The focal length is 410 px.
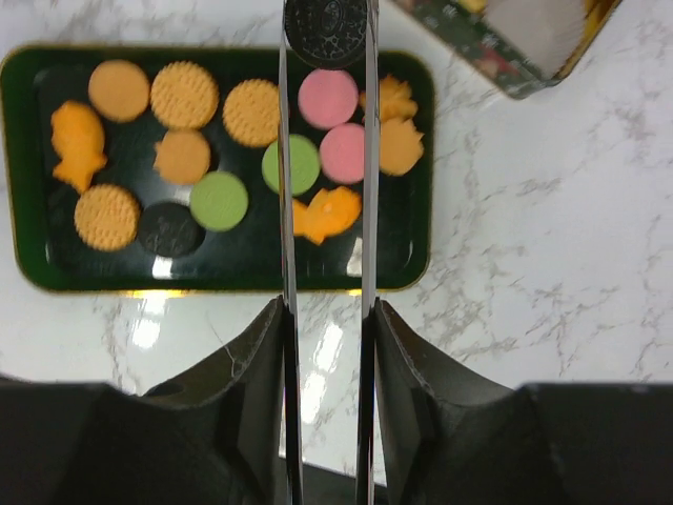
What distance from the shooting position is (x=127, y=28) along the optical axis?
0.308 metres

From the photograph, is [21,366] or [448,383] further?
[21,366]

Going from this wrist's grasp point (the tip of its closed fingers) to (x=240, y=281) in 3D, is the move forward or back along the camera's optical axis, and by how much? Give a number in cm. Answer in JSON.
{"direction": "forward", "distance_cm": 18.1}

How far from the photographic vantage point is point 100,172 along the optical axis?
1.036 feet

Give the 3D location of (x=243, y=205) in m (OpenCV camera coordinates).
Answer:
(-0.070, -0.037, 0.318)

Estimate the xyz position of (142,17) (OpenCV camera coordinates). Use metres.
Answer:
(-0.145, -0.179, 0.308)

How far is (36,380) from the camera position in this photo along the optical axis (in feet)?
1.120

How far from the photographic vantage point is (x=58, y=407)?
0.108 feet

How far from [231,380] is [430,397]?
0.038 m

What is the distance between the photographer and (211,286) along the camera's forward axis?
0.321 meters

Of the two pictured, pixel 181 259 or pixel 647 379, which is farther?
pixel 647 379

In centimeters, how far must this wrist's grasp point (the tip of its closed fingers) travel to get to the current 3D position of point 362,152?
19.7

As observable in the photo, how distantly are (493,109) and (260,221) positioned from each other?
210 millimetres

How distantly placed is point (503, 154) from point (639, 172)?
0.122 meters

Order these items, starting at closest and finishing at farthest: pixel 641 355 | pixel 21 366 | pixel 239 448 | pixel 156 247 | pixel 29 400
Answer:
pixel 29 400 < pixel 239 448 < pixel 156 247 < pixel 21 366 < pixel 641 355

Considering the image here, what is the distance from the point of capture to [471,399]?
62 mm

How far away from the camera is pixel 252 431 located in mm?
76

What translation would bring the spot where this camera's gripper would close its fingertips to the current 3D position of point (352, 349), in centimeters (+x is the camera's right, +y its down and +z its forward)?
(1.8, 6.2, 20.4)

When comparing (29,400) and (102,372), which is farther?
(102,372)

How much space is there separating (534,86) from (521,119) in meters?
0.040

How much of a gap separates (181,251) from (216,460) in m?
0.281

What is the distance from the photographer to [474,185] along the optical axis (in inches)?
13.38

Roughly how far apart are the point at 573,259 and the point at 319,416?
260 millimetres

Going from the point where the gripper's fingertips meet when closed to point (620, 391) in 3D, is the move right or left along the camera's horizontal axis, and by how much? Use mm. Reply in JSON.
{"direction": "right", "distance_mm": 26}

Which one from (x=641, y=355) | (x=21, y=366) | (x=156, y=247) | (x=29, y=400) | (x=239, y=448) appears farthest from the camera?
(x=641, y=355)

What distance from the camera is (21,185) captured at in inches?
11.91

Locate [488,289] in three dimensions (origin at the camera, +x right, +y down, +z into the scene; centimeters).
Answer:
(13.2, 3.1, 35.3)
